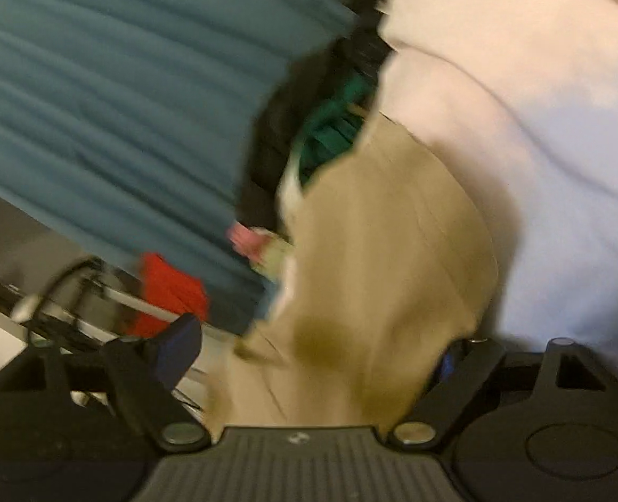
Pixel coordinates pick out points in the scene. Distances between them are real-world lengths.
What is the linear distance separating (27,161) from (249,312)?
0.948 m

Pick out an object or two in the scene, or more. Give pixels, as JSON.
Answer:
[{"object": "tan sleeve", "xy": [390, 241]}]

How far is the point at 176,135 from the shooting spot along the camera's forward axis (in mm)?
1180

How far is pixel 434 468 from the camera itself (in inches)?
2.06

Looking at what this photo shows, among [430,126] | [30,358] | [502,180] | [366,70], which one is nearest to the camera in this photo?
[30,358]

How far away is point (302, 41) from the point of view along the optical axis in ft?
3.589

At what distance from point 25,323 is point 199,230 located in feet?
2.134

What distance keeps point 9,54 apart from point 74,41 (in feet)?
0.948

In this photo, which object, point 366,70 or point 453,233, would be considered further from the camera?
point 366,70

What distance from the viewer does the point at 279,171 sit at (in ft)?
2.836

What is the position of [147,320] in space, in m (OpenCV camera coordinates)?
(-0.437, 0.193, 1.009)

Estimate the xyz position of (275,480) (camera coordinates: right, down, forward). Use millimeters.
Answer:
(-5, 33, 50)

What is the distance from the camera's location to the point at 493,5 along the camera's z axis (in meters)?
0.129

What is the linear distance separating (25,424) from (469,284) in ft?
0.358

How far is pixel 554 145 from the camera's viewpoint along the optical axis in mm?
100

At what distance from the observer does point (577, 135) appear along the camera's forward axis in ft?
0.301

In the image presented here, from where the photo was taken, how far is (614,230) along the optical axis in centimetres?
7.6

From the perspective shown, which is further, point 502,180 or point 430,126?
point 430,126
